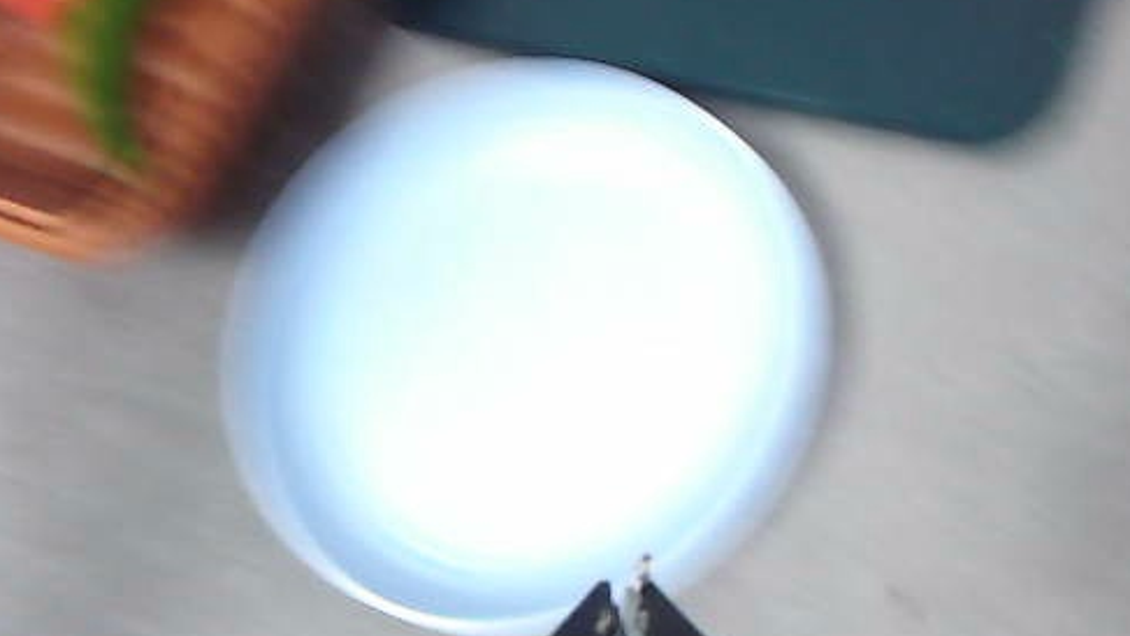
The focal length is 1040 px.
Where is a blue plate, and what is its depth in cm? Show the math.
Location: (523, 330)
Endpoints: (355, 598), (697, 104)
Span in pixels = sqrt((697 - 355)^2 + (598 - 104)^2) = 601 px
True span: about 20.8 cm
Distance from the camera = focal length * true span / span in pixels = 1040 * 20.8 / 601 = 36.0 cm
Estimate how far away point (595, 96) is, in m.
0.39
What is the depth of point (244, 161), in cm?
41.8
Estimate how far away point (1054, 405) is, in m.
0.33
